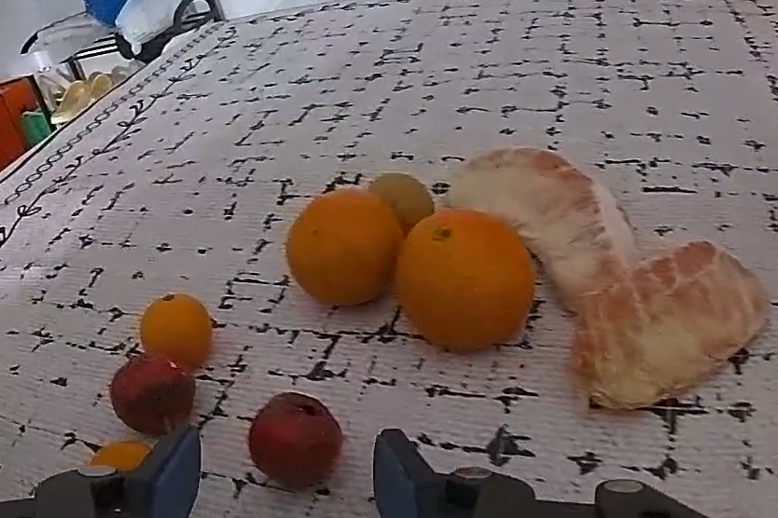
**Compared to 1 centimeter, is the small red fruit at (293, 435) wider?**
yes

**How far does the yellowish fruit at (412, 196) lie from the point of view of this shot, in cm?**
It's 24.1 centimeters away.

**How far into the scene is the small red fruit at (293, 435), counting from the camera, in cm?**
Estimated at 17.1 centimeters.

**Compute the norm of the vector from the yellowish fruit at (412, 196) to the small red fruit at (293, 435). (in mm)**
About 106 millimeters apart.

